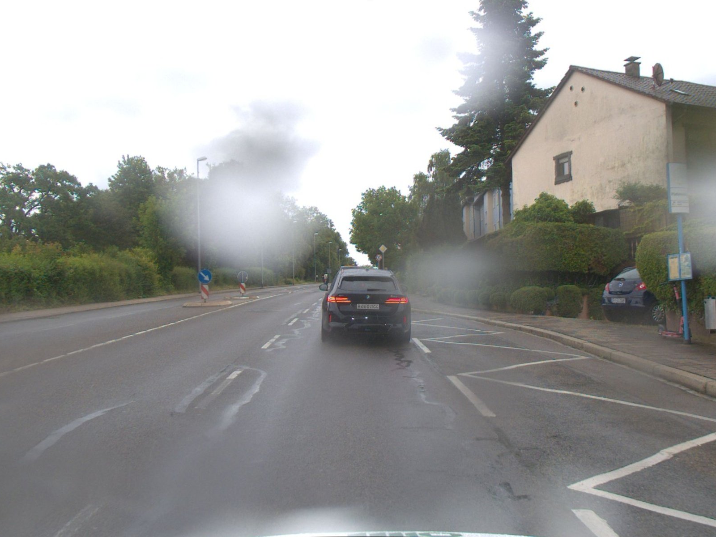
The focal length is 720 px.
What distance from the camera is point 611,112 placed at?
2844 centimetres

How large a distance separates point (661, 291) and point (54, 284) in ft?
88.7

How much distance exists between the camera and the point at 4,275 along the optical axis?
1138 inches

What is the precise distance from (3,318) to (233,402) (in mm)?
20664

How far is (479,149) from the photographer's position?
1655 inches

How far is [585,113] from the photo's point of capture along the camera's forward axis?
2989 centimetres

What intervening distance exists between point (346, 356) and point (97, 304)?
26096 mm

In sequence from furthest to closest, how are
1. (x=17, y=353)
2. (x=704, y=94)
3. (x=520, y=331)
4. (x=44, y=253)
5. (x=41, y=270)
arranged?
(x=44, y=253)
(x=41, y=270)
(x=704, y=94)
(x=520, y=331)
(x=17, y=353)

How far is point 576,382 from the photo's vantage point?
9829 mm

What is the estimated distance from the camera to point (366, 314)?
46.4 feet

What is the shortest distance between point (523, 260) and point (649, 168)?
6.62 metres

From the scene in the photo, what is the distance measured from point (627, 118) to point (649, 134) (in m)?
1.41

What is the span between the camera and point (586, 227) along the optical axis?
24.3 meters

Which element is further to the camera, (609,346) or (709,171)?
(709,171)

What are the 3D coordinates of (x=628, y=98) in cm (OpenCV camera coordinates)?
(1039, -624, 2763)

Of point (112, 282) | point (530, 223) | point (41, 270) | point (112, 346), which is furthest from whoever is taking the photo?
point (112, 282)

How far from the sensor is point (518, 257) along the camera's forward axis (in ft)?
80.3

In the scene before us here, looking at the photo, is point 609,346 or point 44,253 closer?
point 609,346

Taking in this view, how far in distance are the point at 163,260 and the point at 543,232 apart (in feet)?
118

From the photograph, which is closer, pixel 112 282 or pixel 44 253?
pixel 44 253

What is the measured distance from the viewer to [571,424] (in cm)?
730

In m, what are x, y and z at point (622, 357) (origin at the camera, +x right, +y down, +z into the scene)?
(4.54, 1.46, 12.36)

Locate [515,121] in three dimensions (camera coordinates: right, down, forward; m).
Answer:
(9.17, -8.12, 41.81)
